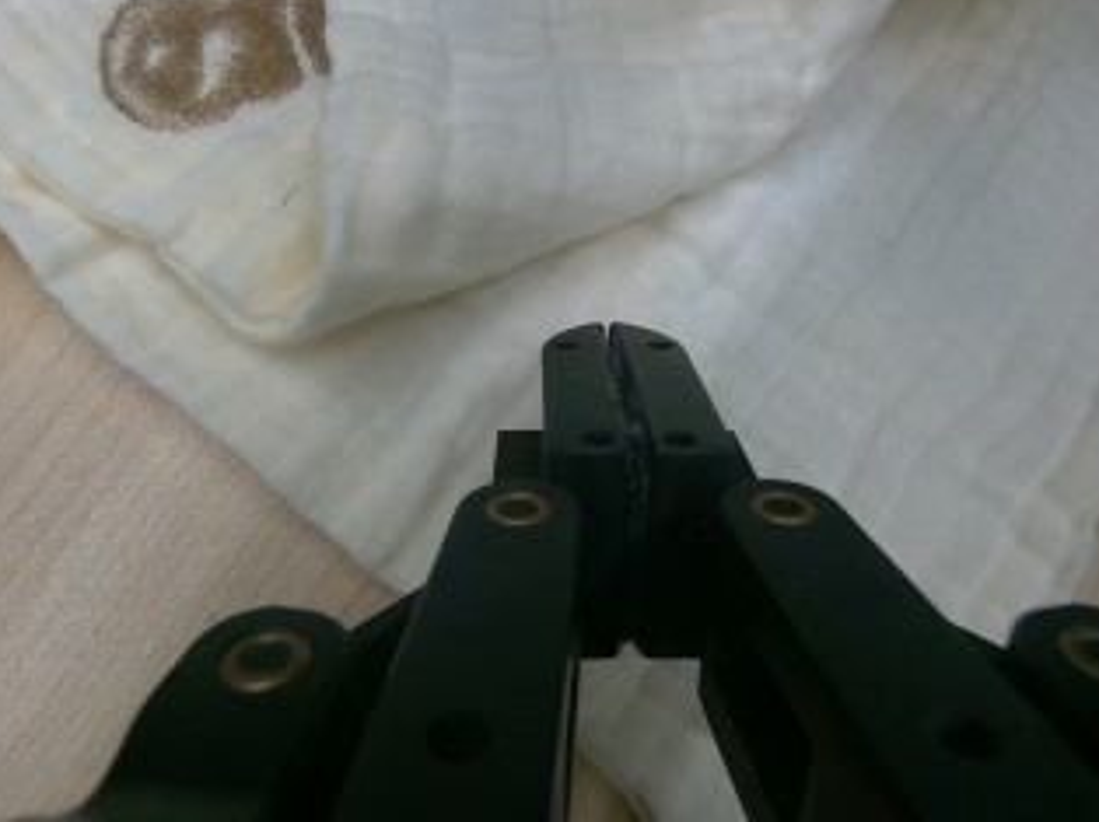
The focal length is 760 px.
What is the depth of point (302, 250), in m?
0.11
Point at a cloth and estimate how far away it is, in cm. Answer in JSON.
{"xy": [971, 288], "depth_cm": 12.2}
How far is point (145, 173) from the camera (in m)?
0.12
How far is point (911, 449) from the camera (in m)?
0.12
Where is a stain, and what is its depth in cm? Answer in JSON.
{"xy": [211, 50], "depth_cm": 12.2}
